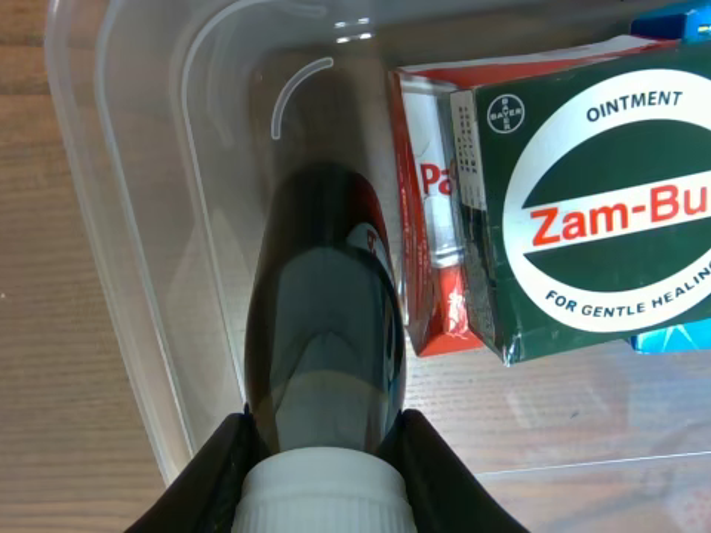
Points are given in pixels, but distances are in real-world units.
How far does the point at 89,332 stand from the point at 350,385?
0.476ft

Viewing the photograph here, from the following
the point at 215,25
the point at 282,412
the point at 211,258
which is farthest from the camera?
the point at 211,258

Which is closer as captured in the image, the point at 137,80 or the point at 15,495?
the point at 137,80

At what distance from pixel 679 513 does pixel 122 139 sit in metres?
0.29

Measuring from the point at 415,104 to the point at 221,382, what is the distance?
0.13 meters

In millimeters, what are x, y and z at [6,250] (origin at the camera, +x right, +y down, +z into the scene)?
(-132, -6, 170)

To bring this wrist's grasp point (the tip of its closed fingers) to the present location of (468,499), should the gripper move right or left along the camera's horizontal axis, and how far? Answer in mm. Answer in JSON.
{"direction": "right", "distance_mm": 24}

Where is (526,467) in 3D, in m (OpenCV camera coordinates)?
(0.075, 0.089, 0.219)

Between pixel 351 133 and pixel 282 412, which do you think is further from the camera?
pixel 351 133

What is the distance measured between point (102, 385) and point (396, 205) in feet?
0.46

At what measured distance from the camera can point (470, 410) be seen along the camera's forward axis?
0.21 metres

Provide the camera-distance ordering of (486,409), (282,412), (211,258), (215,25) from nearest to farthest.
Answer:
(282,412) → (215,25) → (211,258) → (486,409)

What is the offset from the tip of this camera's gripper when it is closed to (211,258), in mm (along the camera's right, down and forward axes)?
(-45, -37, 82)

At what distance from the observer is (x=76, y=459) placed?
0.666 ft

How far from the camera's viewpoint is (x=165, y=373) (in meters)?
0.19

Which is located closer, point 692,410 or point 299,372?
point 299,372

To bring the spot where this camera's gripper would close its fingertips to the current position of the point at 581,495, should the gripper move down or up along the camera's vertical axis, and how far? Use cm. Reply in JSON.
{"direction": "down", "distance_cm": 7.0}

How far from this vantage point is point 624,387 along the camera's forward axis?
207 mm

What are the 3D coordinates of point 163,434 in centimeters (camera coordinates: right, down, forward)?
(-8.3, 7.3, 20.2)

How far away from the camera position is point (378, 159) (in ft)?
0.55

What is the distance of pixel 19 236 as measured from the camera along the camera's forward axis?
0.552 feet

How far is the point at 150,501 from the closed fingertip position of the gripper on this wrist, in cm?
16.4

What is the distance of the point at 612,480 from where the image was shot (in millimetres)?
225

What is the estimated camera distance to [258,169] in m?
0.17

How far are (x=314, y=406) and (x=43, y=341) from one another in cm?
15.8

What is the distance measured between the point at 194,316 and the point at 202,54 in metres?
0.10

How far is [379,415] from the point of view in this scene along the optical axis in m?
0.08
